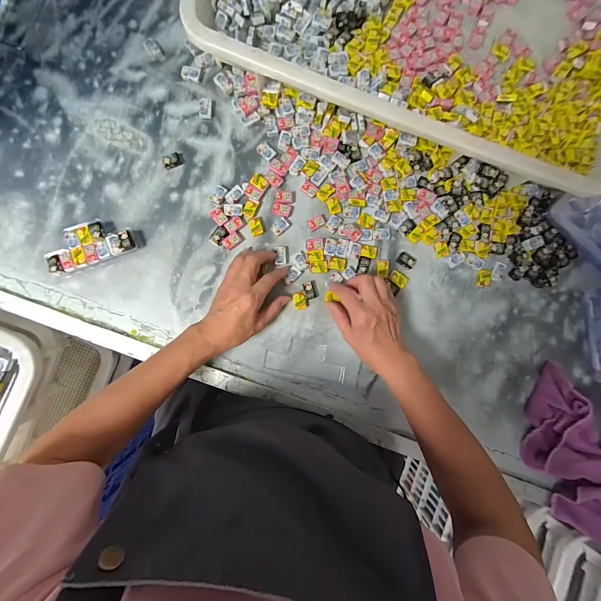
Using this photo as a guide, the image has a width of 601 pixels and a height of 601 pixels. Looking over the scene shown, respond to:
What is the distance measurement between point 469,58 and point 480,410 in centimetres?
53.4

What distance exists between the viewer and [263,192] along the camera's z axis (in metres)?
0.425

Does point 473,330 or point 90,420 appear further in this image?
point 473,330

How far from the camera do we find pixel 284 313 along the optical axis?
0.428 metres

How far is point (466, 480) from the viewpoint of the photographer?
0.313 meters

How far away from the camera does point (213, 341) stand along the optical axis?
369 mm

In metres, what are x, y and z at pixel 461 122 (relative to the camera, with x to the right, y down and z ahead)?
(0.222, -0.246, 0.392)

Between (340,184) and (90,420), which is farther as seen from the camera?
(340,184)

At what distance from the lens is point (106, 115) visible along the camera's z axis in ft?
1.408

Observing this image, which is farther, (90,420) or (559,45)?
(559,45)

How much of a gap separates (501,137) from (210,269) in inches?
18.18

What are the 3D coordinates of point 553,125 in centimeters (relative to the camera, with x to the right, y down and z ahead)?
(36.4, -25.2, 40.8)

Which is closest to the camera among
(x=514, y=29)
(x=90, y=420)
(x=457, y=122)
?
(x=90, y=420)

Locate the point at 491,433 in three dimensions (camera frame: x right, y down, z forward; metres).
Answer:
(0.294, 0.204, 0.436)

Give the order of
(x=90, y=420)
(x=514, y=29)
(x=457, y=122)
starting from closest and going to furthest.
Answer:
(x=90, y=420), (x=457, y=122), (x=514, y=29)

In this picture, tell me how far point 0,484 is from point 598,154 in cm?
80.1

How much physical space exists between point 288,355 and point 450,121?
15.91 inches

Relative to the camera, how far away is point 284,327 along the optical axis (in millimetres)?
429

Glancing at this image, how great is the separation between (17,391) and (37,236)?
0.222 metres

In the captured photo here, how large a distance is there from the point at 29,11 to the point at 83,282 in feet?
1.366

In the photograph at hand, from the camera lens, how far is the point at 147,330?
1.380ft

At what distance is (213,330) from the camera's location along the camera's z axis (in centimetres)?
37.0

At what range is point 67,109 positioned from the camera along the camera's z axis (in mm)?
423
